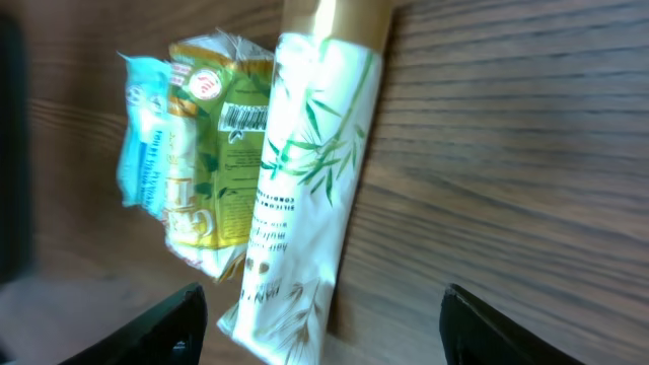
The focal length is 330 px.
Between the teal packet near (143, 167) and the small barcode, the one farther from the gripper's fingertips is the teal packet.
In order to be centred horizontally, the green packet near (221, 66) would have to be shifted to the right.
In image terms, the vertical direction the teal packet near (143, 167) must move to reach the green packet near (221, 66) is up.
